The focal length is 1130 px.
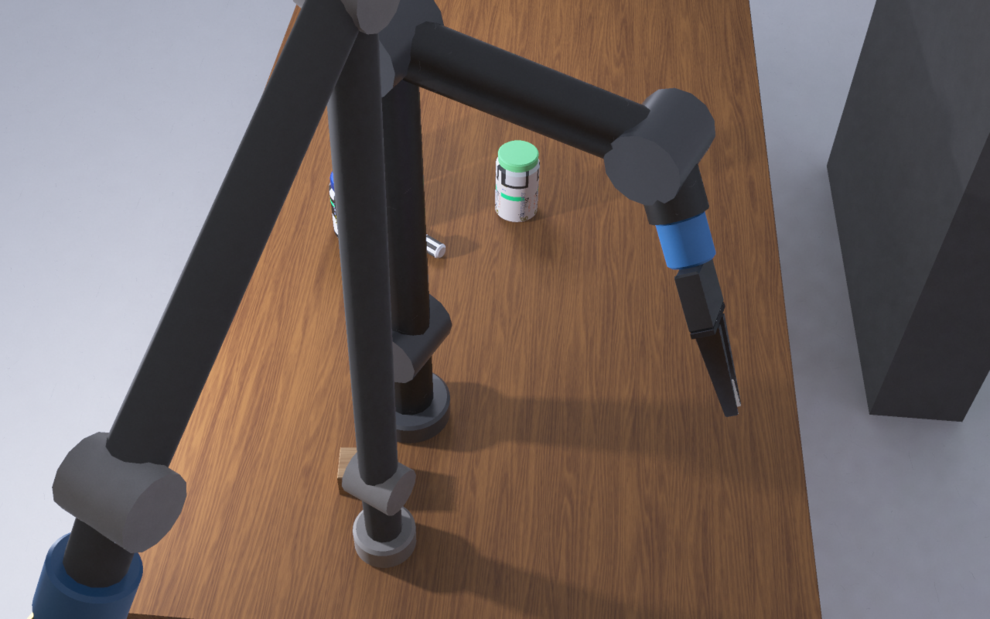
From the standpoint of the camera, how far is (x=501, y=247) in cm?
170.7

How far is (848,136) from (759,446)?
1530 mm

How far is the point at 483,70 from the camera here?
1.04 m

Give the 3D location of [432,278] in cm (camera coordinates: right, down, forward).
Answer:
(-9.2, -4.5, 165.9)

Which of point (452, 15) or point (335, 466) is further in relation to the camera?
point (452, 15)

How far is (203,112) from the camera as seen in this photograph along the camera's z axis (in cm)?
309.6

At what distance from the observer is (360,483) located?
1.24m

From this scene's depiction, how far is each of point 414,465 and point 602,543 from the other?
25.9cm

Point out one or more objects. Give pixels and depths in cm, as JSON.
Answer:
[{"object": "jar", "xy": [517, 181], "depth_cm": 167.6}]

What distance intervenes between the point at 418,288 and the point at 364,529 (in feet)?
0.96

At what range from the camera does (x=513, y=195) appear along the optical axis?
1.70m

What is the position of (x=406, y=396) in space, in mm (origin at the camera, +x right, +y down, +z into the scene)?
(-111, 109, 1418)

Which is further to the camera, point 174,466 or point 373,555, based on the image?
point 174,466

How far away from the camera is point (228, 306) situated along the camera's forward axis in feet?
2.47

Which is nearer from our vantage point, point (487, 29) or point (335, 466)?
point (335, 466)

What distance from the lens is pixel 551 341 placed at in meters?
1.58

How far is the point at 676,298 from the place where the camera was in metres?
1.64

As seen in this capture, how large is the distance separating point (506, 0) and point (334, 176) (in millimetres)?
1329
